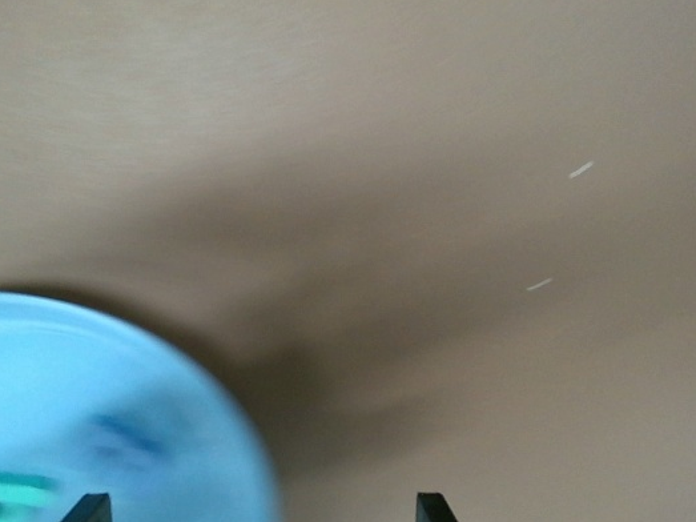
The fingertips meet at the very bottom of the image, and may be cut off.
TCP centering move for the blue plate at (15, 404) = 10.4 cm left and 2.0 cm up
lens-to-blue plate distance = 20.8 cm
